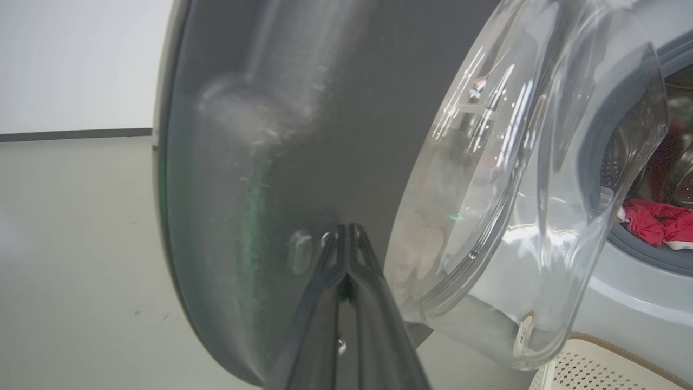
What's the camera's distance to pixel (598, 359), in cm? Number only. 46.1
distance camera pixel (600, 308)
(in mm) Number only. 444
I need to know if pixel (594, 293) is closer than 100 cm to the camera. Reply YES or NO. YES
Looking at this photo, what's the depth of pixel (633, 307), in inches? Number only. 16.2
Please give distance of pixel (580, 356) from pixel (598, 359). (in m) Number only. 0.027
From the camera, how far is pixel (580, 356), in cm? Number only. 47.7
